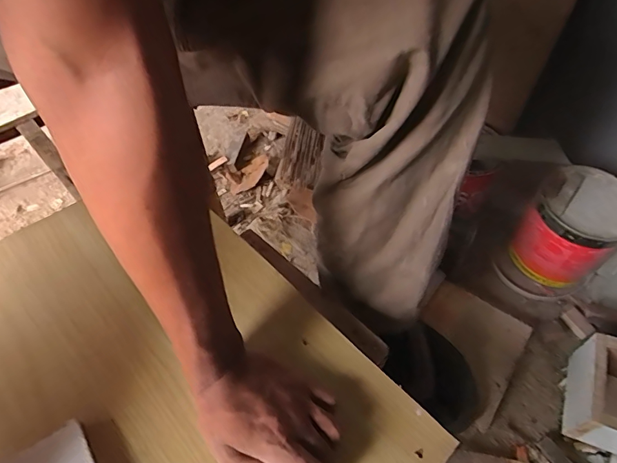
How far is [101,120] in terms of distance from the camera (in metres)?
0.22

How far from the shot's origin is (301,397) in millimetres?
350

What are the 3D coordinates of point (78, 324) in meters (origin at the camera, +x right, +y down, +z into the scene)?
(-0.221, 0.090, 0.421)

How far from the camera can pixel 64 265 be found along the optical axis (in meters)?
0.46

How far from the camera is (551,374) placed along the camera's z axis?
622mm

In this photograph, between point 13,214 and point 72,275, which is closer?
point 72,275

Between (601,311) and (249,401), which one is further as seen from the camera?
(601,311)

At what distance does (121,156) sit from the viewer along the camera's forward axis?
23.4cm

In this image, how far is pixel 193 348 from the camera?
12.43 inches

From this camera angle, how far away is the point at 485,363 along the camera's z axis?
60.8 centimetres

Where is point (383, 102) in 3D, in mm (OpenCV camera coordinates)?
(53, -90, 288)

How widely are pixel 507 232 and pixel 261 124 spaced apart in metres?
0.62

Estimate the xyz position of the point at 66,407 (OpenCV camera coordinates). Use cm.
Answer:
(-20.7, 15.1, 37.4)

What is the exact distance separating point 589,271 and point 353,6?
2.326 ft

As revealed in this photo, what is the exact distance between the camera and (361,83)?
0.28 m

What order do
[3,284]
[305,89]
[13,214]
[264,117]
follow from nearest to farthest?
[305,89] → [3,284] → [13,214] → [264,117]

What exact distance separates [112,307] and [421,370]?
0.41 metres

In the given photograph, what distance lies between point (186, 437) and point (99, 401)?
8.5 centimetres

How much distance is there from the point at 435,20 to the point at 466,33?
1.31 inches

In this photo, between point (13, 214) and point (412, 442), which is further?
point (13, 214)

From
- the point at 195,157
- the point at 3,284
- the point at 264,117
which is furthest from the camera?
the point at 264,117

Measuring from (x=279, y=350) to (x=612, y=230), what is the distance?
22.10 inches

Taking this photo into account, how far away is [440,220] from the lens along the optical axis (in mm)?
384
